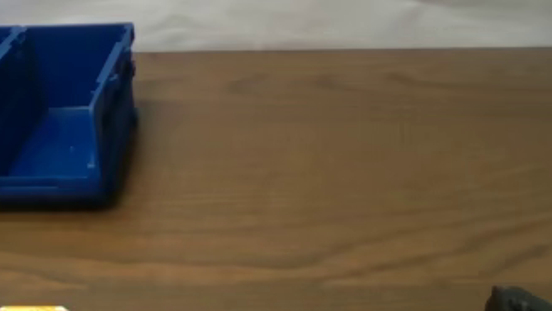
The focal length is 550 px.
pixel (136, 17) to pixel (104, 94) depth separation: 20 centimetres.
pixel (279, 121) depth (from camera): 48 centimetres.
far object pixel (462, 61) vs pixel (168, 110): Pixel (462, 61).
